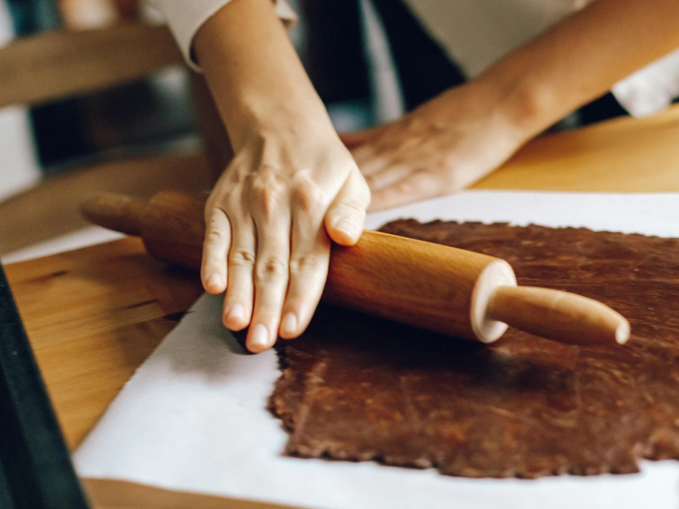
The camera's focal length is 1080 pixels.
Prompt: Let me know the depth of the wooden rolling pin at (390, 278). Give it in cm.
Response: 72.7 cm

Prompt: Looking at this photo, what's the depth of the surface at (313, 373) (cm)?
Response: 71.1 cm

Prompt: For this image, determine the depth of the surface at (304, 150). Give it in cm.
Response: 83.3 cm

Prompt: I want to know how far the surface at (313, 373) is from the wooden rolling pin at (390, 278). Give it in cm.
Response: 8.2 cm

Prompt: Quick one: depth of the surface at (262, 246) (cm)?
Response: 77.5 cm

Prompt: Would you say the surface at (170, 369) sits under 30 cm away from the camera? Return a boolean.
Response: false

